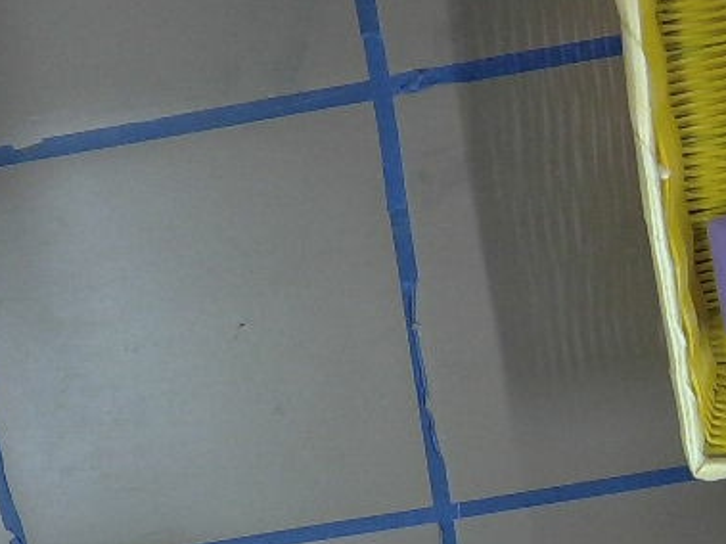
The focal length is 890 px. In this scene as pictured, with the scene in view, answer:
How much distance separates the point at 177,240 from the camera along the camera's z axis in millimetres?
468

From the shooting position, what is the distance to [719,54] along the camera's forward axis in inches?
17.63

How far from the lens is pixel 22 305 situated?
47.2cm

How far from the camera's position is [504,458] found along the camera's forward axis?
49.8 centimetres

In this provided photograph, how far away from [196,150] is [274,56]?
0.06 m

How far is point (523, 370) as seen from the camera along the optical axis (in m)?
0.49

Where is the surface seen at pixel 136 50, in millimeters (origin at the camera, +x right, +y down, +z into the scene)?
(-113, -110, 447)

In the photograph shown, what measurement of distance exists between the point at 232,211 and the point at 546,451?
0.22 metres

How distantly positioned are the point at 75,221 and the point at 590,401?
295 millimetres

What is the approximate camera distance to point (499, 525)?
50.6 cm

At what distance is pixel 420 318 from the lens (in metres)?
0.48

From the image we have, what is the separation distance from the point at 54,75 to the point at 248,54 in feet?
0.32

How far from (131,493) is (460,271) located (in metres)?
0.22

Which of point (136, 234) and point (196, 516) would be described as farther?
point (196, 516)

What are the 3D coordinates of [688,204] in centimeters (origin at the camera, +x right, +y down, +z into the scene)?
(16.5, -3.4, 45.5)

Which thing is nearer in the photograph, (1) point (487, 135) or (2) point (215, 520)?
(1) point (487, 135)

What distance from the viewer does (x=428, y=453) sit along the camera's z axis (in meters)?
0.50

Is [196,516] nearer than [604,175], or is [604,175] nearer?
[604,175]

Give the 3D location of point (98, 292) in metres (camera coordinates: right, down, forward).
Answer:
(-0.141, 0.011, 0.472)

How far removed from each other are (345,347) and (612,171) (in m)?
0.17

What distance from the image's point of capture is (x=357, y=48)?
0.45m
